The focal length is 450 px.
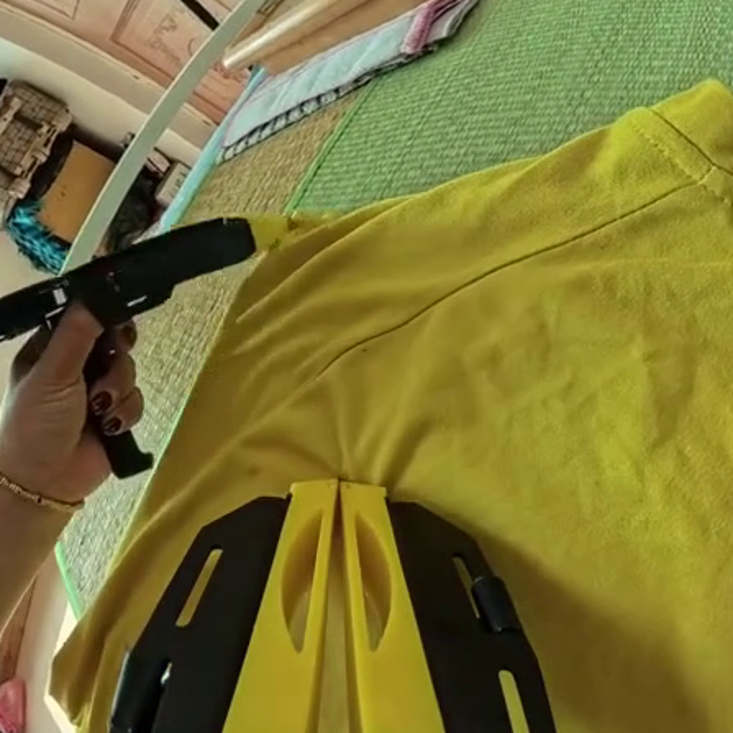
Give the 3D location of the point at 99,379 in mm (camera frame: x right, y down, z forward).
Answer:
(-139, 0, 217)

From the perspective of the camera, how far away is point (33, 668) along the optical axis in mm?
1823

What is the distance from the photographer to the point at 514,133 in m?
0.247

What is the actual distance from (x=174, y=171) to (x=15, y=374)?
1.823 metres

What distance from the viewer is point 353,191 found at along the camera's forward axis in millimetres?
323

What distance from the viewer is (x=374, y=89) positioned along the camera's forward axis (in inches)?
15.03

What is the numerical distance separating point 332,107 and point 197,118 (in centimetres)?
144.2

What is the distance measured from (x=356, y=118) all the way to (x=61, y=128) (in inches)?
70.04

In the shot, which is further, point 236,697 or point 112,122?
point 112,122

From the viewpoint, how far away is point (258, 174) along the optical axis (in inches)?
18.34

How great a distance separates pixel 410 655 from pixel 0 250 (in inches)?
109.84

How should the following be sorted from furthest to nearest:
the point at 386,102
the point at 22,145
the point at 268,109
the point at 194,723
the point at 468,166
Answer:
the point at 22,145 > the point at 268,109 > the point at 386,102 > the point at 468,166 > the point at 194,723

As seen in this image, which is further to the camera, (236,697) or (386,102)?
(386,102)

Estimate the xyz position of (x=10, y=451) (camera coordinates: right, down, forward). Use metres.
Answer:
(-0.188, 0.033, 0.194)

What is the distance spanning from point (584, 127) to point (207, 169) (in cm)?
51.7

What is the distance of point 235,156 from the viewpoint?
0.544 meters

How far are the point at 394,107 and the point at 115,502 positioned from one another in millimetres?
415

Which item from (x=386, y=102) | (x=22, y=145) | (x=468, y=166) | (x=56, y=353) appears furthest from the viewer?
(x=22, y=145)

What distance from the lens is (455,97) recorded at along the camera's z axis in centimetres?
29.9

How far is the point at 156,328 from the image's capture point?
46.6 centimetres

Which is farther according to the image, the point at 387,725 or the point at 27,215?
the point at 27,215

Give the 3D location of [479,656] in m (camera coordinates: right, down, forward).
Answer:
(0.021, 0.048, 0.066)

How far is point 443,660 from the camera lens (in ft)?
0.213
